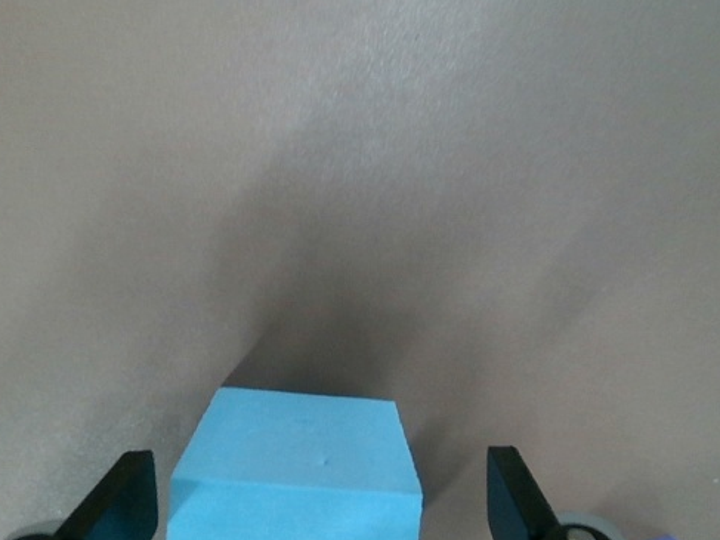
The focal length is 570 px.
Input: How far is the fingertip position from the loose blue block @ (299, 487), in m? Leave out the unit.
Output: 0.030
